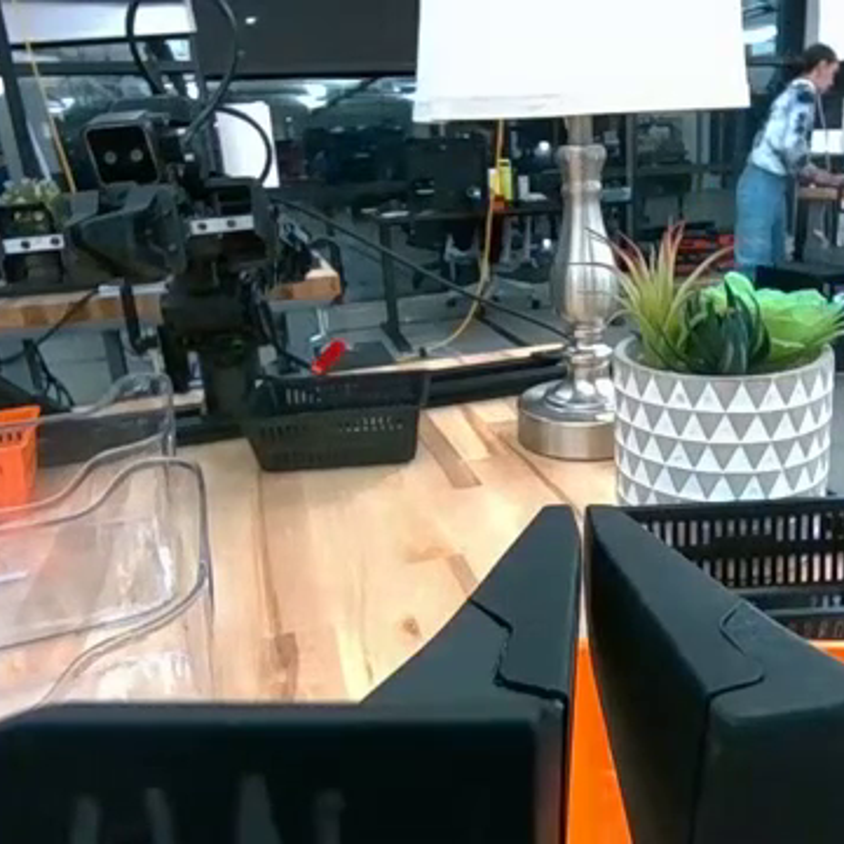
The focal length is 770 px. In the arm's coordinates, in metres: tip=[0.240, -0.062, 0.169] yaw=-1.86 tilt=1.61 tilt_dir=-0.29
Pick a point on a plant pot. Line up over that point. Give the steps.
Plant pot: at (723, 437)
Going straight down, the gripper lands: below the picture
Offset right in the picture ≈ 0.097 m
Offset up in the picture ≈ 0.295 m
Picture right, in the arm's axes = (cos(yaw), sin(yaw)) = (cos(-1.86), sin(-1.86)) = (-0.285, -0.958)
Picture up, in the arm's axes = (-sin(yaw), cos(yaw)) = (0.958, -0.285)
Move = offset right * picture right + offset up * picture up = 0.097 * (-0.285, -0.958) + 0.295 * (0.958, -0.285) = (0.255, -0.177) m
Target = tip + move = (0.240, -0.062) + (0.255, -0.177) = (0.495, -0.239) m
Length of the move = sqrt(0.255^2 + (-0.177)^2) = 0.310 m
Lined up before moving (within 0.02 m)? 0.310 >= 0.02, so no
